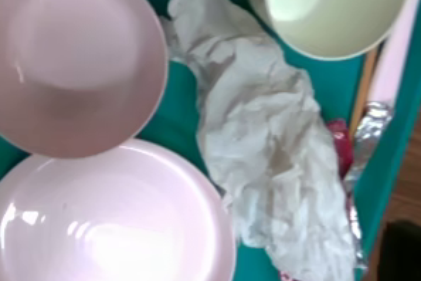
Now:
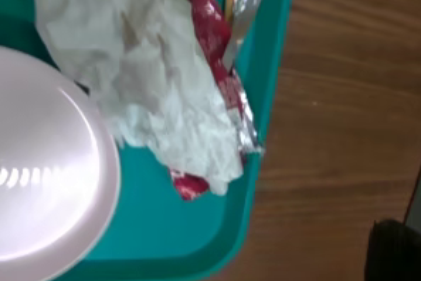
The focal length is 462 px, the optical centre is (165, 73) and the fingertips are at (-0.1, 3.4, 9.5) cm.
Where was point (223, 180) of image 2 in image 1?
out of view
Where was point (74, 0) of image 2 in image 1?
[233, 117]
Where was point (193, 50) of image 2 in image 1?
[333, 177]
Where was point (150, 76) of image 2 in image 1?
[289, 193]
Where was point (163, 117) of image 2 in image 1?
[290, 227]
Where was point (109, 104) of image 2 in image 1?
[237, 207]
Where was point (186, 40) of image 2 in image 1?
[327, 166]
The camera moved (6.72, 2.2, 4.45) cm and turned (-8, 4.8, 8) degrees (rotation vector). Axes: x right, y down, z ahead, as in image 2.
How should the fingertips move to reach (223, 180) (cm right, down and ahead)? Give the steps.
Same point in image 1: out of view, so can't triangulate
Depth by eye ≈ 27.9 cm
Right of the camera = (x − centre x) × depth ÷ focal length = (223 − 165) × 27.9 ÷ 462 = 3.5 cm
Down from the camera = (y − centre y) × depth ÷ focal length = (180 − 73) × 27.9 ÷ 462 = 6.5 cm
Offset = (right, down, depth) − fingertips = (3.5, 6.5, 27.9) − (-0.1, 3.4, 9.5) = (3.6, 3.1, 18.4) cm
Between the fingers? no
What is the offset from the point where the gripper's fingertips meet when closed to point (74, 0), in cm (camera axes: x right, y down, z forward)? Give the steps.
Same point in image 1: (233, 117)
Lens distortion: small
Without the rotation = (233, 117) rotated by (8, -4.8, -8) degrees = (195, 45)
Shift in x = 195 − 74 = 121 px
Pixels from centre = 195 − 165 = 30 px
Depth = (focal length × move right − pixels from centre × move ahead) ÷ shift = (462 × 6.72 − 30 × 4.45) ÷ 121 = (3104.64 − 133.5) ÷ 121 = 2971.14 ÷ 121 = 24.6 cm
Right of the camera = (x − centre x) × depth ÷ focal length = (74 − 165) × 24.6 ÷ 462 = -4.8 cm
Down from the camera = (y − centre y) × depth ÷ focal length = (0 − 73) × 24.6 ÷ 462 = -3.9 cm
Offset = (right, down, depth) − fingertips = (-4.8, -3.9, 24.6) − (-0.1, 3.4, 9.5) = (-4.7, -7.3, 15.1) cm
Between the fingers? no
